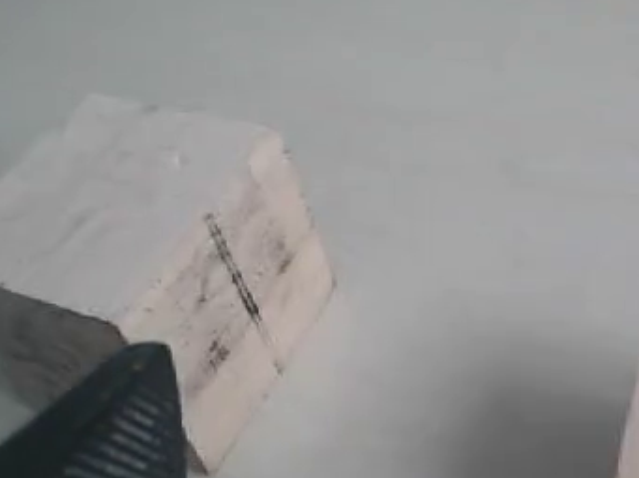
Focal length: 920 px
Question: How far in the gripper's pointing direction does the largest cube at (x=145, y=225) lie beyond the fingertips, in centimetres? A rough figure will do. Just the number.
Answer: 14

Question: Is the target, the largest cube at (x=145, y=225), left or right of where the fingers are?
Answer: left

